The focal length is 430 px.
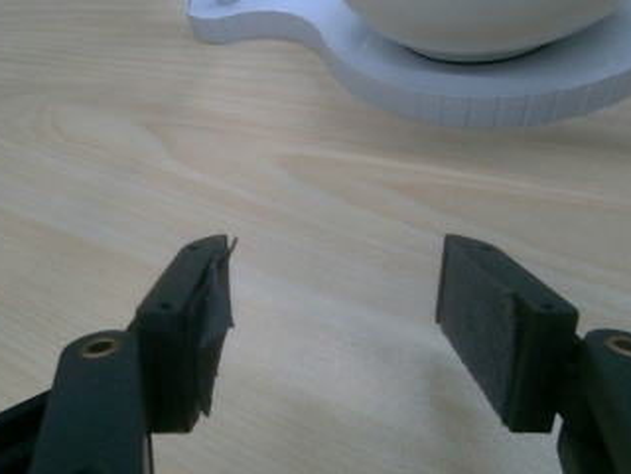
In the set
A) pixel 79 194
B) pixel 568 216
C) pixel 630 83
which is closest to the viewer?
pixel 568 216

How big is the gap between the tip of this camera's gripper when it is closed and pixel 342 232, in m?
0.048

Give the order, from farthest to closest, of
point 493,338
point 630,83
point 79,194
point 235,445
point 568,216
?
point 79,194
point 630,83
point 568,216
point 235,445
point 493,338

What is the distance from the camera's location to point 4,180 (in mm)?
215

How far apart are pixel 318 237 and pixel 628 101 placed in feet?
0.430

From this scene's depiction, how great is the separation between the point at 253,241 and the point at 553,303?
0.113 m

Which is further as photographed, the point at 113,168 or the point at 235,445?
the point at 113,168

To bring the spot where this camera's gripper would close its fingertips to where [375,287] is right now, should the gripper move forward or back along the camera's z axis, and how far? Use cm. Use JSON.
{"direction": "forward", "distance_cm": 3.2}

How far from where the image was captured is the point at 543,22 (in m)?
0.142

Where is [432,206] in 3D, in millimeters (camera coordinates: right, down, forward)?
(43, -11, 159)

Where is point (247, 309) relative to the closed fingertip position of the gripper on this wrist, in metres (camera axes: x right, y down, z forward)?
(-0.027, 0.019, 0.035)

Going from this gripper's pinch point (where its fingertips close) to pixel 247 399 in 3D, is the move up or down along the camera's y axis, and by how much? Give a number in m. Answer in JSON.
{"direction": "down", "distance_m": 0.044}

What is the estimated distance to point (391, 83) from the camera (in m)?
0.182

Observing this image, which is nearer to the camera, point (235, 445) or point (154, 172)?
point (235, 445)

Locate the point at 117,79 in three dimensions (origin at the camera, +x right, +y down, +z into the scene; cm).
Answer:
(-11.8, -9.4, 24.9)

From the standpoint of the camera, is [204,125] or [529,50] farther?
[204,125]

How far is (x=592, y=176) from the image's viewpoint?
0.505ft

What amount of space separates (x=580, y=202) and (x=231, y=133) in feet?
0.476

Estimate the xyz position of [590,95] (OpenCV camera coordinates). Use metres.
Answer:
(0.103, -0.053, 0.165)

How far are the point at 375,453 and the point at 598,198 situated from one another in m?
0.111

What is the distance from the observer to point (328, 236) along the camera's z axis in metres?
0.160

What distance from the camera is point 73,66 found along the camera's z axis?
270mm

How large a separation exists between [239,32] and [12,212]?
15.4 centimetres

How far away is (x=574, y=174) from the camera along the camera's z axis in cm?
15.6

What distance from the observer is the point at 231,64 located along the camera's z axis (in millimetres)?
236

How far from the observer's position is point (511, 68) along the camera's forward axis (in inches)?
6.81

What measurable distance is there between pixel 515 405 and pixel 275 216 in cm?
11.5
